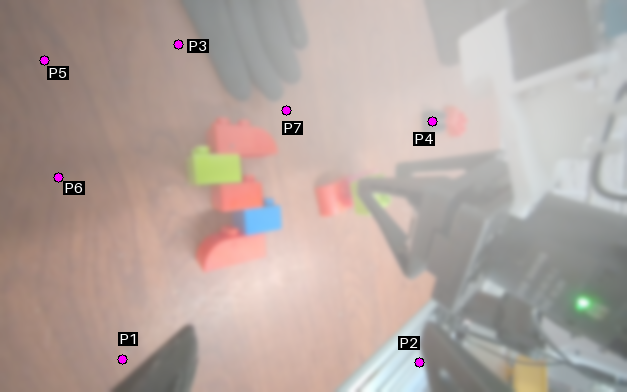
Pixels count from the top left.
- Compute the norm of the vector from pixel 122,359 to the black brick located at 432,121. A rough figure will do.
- 440 mm
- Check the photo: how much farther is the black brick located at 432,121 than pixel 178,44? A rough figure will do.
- 194 mm
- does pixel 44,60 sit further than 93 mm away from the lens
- yes
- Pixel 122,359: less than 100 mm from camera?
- no
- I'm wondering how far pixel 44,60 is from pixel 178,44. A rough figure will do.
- 74 mm
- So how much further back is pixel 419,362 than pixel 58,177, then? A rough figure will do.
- 256 mm
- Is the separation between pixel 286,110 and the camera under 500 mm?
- yes
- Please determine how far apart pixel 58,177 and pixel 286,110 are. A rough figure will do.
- 170 mm
